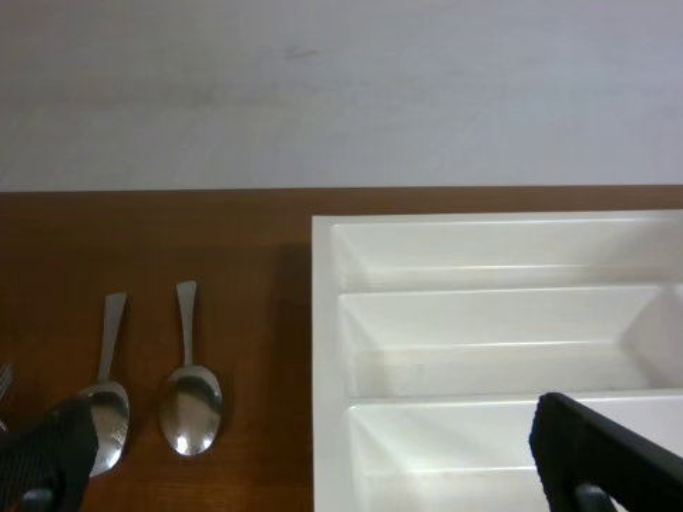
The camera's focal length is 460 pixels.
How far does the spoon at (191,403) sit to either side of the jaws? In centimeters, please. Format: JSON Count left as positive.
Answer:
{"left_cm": 8.1}
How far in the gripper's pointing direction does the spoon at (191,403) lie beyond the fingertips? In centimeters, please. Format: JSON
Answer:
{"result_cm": 15.5}
